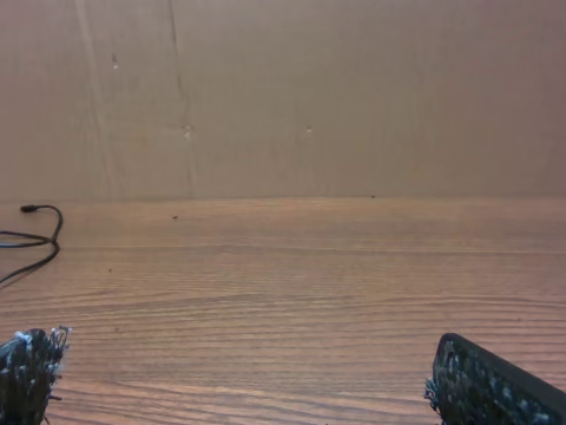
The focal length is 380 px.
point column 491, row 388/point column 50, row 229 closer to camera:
point column 491, row 388
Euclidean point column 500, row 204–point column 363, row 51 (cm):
30
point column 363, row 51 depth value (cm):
54
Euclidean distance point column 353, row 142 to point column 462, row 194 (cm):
20
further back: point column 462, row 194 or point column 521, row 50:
point column 462, row 194
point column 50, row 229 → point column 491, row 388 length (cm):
62
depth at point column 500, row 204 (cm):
60
